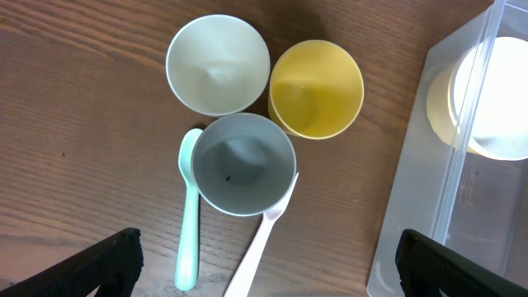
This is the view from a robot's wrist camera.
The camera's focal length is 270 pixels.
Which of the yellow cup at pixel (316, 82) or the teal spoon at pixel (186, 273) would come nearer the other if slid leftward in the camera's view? the yellow cup
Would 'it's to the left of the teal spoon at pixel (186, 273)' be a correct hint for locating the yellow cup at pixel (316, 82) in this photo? no
